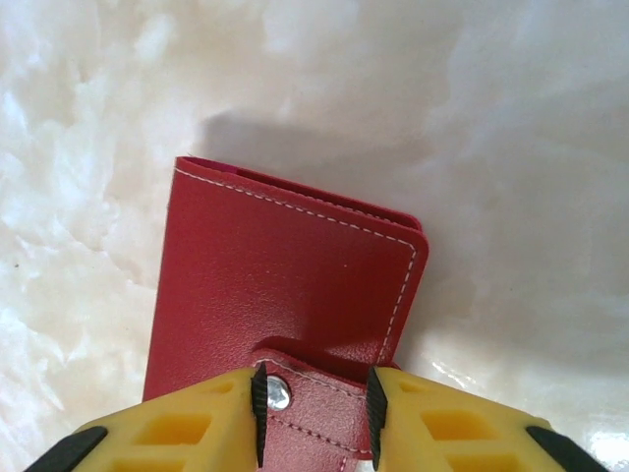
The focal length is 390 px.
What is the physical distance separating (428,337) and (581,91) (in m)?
0.069

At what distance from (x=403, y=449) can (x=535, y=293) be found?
0.056m

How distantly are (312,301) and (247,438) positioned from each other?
3.5 cm

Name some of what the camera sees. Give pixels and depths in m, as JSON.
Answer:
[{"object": "red cover", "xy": [275, 275], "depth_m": 0.100}]

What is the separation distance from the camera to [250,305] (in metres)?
0.105

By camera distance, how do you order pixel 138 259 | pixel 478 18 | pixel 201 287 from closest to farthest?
1. pixel 478 18
2. pixel 201 287
3. pixel 138 259

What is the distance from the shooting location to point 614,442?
93mm

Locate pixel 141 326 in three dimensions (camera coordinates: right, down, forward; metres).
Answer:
(-0.068, 0.034, 0.150)

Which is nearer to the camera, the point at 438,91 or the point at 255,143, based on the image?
the point at 438,91

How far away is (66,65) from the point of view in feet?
0.469

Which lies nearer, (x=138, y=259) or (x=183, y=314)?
(x=183, y=314)

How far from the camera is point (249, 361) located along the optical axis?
0.352ft

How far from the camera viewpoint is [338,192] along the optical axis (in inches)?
4.32

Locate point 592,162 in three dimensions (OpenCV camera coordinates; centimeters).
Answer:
(6.2, -1.7, 8.5)

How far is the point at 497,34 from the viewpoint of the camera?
88 millimetres

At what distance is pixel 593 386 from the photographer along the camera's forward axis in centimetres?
9.3

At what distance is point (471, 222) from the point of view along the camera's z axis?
0.097 metres
